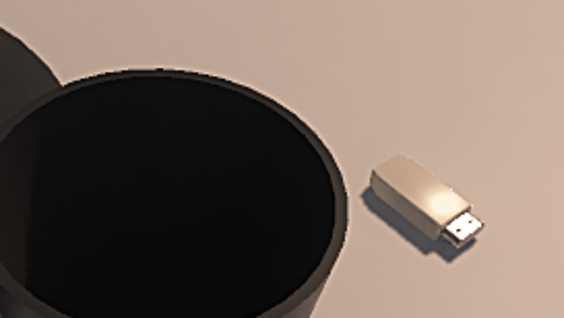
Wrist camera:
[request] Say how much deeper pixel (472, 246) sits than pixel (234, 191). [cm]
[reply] About 8.4 cm.
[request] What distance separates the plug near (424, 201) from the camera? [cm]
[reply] About 39.6 cm.
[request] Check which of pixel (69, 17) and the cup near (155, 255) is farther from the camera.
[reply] Pixel (69, 17).
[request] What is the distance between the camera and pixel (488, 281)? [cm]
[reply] About 38.5 cm.
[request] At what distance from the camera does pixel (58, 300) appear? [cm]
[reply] About 31.9 cm.
